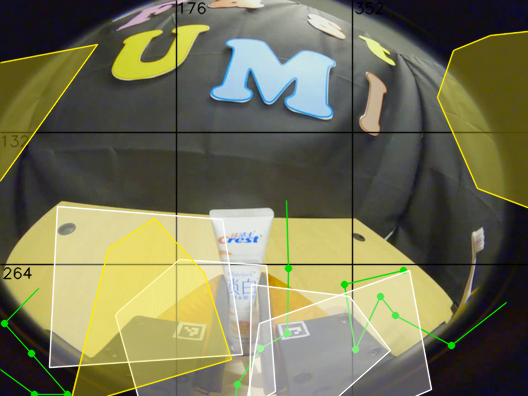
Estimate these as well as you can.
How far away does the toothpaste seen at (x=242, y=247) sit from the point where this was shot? 95 millimeters
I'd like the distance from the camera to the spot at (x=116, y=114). 344 millimeters
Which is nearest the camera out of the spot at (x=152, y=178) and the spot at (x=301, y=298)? the spot at (x=301, y=298)
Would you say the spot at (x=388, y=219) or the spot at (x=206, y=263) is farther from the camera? the spot at (x=388, y=219)
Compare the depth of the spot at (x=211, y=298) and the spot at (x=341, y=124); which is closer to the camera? the spot at (x=211, y=298)
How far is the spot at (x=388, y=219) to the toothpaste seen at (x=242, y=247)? 999 millimeters
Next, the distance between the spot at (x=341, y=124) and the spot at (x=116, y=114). 772 millimeters
